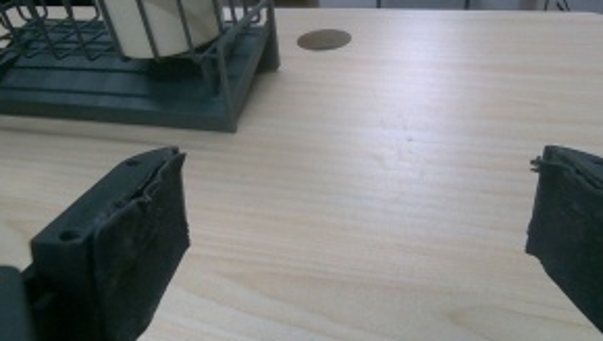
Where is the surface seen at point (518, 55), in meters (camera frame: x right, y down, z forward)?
(0.174, -0.092, 0.350)

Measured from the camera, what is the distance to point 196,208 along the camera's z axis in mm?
245

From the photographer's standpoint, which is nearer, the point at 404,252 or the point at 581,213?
the point at 581,213

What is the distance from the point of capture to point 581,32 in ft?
1.229

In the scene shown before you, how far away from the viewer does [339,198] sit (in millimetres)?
239

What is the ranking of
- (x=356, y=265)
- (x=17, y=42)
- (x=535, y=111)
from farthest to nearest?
1. (x=17, y=42)
2. (x=535, y=111)
3. (x=356, y=265)

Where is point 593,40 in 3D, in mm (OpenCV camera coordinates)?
(243, -108, 358)

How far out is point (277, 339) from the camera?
0.593 ft

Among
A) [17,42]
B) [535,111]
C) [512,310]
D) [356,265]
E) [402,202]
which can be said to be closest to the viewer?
[512,310]

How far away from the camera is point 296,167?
26.4 cm

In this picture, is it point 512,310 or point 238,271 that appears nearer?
point 512,310

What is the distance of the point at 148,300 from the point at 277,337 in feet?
0.355

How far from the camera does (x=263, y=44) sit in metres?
0.334

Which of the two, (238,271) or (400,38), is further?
(400,38)

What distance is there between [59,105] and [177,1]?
0.136m

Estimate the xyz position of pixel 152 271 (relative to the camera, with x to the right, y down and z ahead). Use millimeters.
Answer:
(-27, 18, 85)

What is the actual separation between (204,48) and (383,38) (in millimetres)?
176

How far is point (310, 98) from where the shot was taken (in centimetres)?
32.5

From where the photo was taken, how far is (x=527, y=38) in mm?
372

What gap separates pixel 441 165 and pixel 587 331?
0.355ft

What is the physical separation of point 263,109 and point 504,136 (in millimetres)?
160

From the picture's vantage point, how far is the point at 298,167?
26.4 cm

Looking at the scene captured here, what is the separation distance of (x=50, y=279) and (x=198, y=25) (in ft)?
0.788
